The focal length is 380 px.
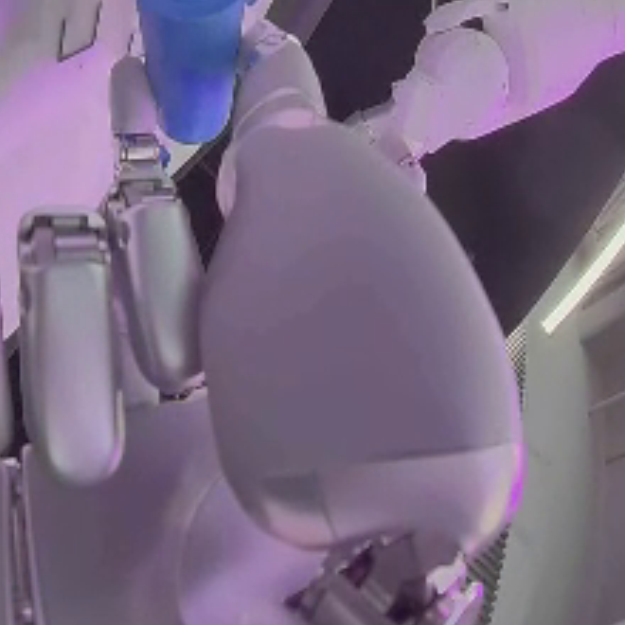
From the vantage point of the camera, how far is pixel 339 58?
2.506 feet

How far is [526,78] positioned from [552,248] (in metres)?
0.876

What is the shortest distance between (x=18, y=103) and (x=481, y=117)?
0.387 metres

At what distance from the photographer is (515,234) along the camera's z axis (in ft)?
3.477

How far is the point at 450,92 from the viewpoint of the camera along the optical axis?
0.332m

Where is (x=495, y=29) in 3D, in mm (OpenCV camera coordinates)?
(200, -210, 328)

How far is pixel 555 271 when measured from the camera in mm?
1106

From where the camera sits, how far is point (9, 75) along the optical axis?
0.100m

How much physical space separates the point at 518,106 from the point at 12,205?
44.9 cm

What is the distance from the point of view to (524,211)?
39.76 inches

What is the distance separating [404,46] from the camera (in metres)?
0.710

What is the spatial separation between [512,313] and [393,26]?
88.3 cm

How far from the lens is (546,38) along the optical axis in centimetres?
31.9

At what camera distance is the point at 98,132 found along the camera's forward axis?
0.196 m

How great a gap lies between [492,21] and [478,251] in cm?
85.7

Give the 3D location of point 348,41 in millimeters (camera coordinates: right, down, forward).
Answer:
(94, -452, 734)

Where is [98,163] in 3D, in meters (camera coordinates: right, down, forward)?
(-0.147, -0.077, 0.226)
